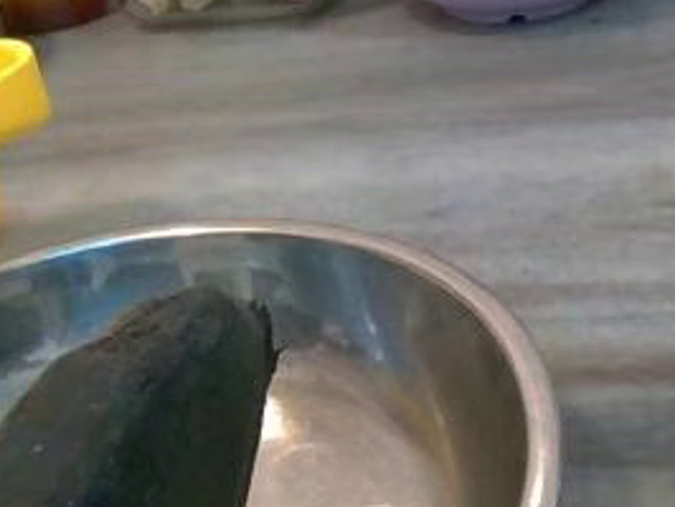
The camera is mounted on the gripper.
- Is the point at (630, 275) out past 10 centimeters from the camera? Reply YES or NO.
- YES
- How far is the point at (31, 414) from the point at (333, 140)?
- About 27.7 centimeters apart.
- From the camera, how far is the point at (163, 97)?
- It's roughly 40.9 centimeters from the lens.
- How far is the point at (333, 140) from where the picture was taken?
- It's roughly 34.7 centimeters from the lens.
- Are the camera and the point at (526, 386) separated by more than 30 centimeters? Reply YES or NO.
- NO
